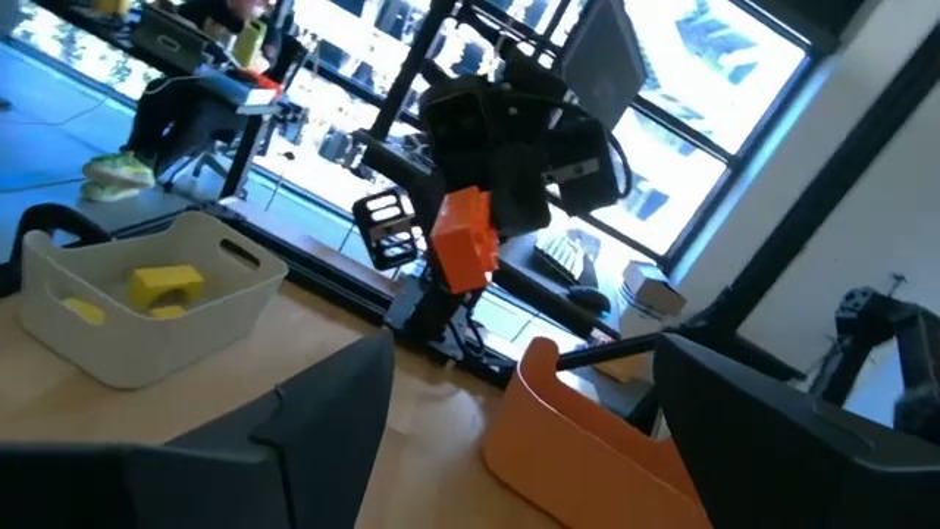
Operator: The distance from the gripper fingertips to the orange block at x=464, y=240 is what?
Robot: 0.140 meters
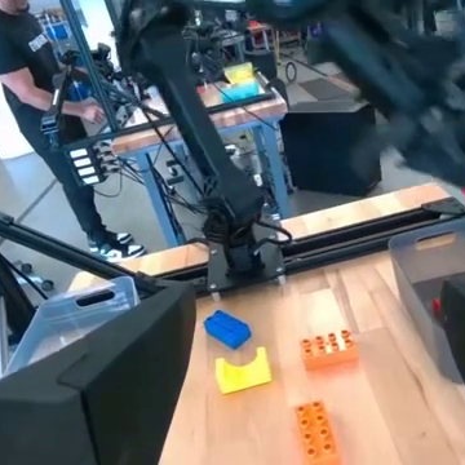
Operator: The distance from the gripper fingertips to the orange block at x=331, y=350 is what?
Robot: 0.407 meters
